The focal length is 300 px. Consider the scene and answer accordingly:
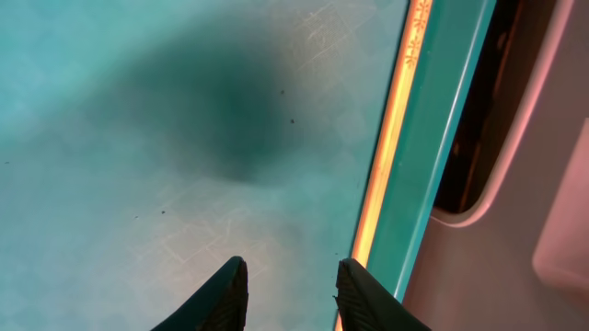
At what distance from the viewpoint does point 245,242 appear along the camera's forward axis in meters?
0.132

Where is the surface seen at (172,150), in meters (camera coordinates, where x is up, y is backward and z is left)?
(0.006, -0.119, 0.048)

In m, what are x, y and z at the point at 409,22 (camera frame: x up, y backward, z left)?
(0.054, -0.113, -0.045)

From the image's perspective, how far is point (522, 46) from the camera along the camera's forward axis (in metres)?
0.115

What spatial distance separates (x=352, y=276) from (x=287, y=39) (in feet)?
0.284

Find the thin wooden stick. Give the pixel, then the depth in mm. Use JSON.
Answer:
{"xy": [386, 157], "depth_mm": 125}

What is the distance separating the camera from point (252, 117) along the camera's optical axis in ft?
0.391

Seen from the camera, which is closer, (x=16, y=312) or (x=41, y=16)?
(x=41, y=16)

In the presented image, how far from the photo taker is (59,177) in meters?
0.117

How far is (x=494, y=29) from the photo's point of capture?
0.120 metres

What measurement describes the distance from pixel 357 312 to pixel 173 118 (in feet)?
0.306

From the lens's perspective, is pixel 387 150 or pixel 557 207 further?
pixel 387 150

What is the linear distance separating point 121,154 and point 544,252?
146mm

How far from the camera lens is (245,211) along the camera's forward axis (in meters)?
0.129

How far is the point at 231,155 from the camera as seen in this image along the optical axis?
4.81 inches

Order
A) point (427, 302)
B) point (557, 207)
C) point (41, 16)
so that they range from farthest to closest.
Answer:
point (427, 302), point (41, 16), point (557, 207)

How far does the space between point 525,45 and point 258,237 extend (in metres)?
0.132

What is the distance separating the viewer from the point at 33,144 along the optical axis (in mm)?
113
